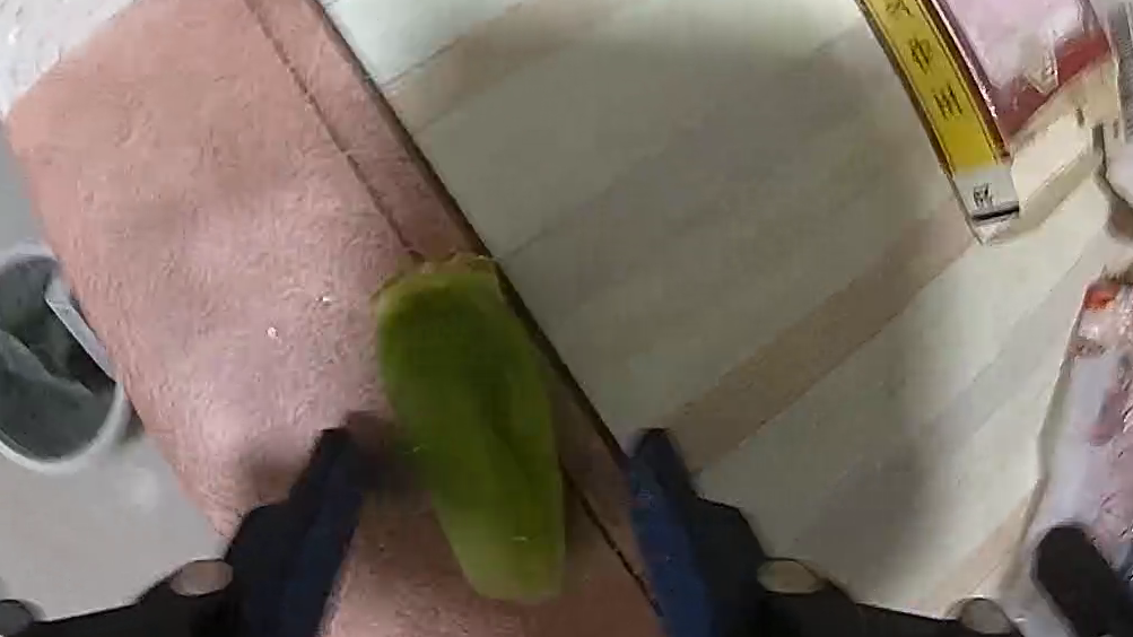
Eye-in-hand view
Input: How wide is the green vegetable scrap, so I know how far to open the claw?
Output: 2.4 cm
